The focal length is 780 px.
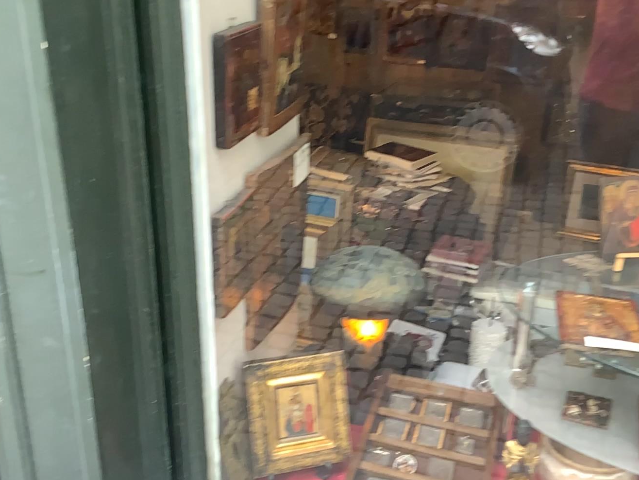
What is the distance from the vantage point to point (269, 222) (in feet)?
4.56

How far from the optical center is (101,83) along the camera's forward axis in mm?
1053

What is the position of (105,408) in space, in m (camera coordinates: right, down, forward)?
(-0.33, 0.26, 1.19)

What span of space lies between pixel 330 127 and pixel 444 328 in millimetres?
350

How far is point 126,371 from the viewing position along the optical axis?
1.25 metres

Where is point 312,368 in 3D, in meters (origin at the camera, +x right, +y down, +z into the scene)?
(-0.01, 0.25, 1.52)

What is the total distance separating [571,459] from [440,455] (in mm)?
253

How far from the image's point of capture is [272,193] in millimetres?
1364

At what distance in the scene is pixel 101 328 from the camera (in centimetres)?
115

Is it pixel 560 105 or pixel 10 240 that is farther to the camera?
pixel 10 240

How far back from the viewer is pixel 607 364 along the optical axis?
127 centimetres

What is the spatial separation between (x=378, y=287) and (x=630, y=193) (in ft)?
1.81

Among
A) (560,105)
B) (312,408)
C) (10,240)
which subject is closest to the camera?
(560,105)

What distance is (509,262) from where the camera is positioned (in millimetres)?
1097

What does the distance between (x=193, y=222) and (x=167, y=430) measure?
0.39 meters

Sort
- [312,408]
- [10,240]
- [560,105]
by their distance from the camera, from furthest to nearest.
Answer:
[312,408], [10,240], [560,105]

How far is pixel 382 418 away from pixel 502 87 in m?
0.85

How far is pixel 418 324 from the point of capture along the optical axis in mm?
1177

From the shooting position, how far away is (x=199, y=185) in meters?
1.19

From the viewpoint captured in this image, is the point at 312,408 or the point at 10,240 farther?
the point at 312,408

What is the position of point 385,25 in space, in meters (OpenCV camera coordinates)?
(0.09, -0.28, 1.02)

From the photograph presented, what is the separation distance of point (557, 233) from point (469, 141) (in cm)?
17
